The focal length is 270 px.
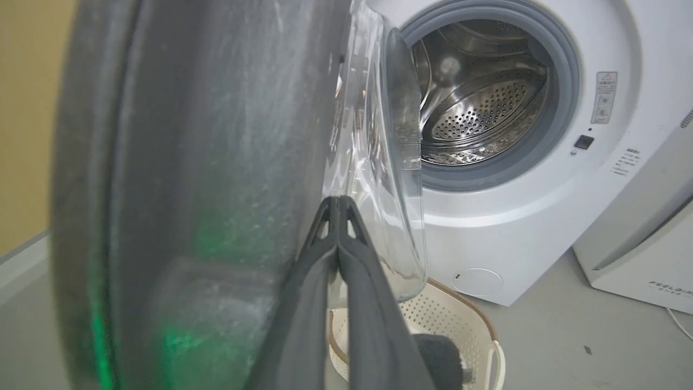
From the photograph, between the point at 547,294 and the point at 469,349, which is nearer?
the point at 469,349

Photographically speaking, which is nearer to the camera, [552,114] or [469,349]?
[552,114]

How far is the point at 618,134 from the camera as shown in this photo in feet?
1.295

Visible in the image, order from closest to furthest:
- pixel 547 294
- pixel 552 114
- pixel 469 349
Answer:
pixel 552 114
pixel 469 349
pixel 547 294

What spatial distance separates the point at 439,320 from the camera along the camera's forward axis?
0.589 meters

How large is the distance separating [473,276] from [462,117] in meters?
0.446

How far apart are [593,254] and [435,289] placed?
0.644 metres

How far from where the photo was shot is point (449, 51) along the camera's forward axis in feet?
2.331

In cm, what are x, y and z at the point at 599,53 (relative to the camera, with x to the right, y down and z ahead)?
(36.5, -19.3, 35.3)

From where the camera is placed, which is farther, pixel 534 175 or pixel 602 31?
pixel 534 175

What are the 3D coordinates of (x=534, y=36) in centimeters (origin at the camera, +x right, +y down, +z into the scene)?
(27.5, -22.1, 36.7)

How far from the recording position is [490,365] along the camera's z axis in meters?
0.447

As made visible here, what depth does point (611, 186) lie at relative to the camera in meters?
0.432

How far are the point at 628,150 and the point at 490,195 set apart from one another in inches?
8.64

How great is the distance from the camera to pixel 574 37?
1.159 ft

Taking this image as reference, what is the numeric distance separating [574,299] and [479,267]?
0.410 metres

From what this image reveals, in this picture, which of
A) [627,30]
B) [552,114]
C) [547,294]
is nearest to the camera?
[627,30]

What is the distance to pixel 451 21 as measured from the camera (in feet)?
1.257

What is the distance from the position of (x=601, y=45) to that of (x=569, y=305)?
72.9 cm

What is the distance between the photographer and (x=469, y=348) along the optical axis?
51.6 cm

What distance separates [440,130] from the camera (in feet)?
2.695

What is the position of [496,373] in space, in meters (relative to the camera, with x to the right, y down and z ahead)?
(0.254, 0.309, 0.426)

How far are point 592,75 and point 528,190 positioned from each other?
0.216 metres
